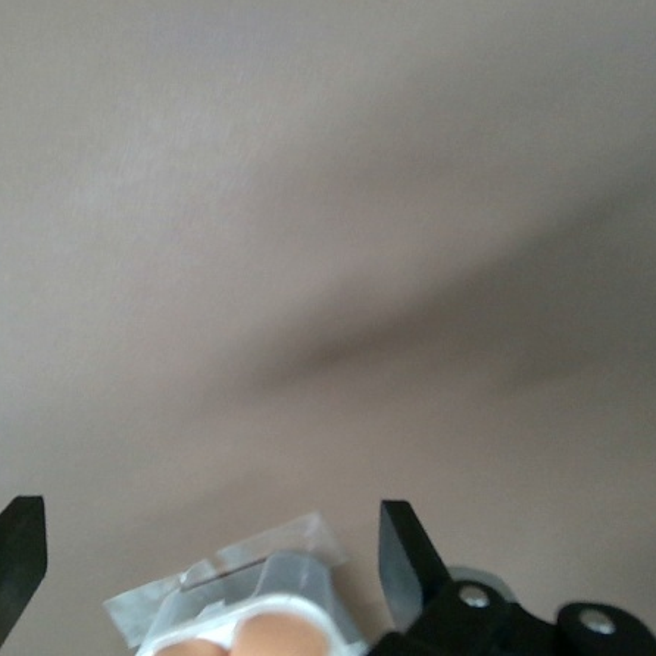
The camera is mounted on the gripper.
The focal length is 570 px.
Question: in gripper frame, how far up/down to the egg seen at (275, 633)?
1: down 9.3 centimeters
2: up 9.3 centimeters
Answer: 1

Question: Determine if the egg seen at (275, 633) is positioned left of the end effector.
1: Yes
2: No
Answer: 2

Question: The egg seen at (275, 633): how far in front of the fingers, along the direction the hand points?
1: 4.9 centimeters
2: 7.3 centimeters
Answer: 2

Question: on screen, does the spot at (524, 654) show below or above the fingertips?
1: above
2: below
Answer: 2

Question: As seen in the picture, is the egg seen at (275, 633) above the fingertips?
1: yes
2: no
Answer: 2

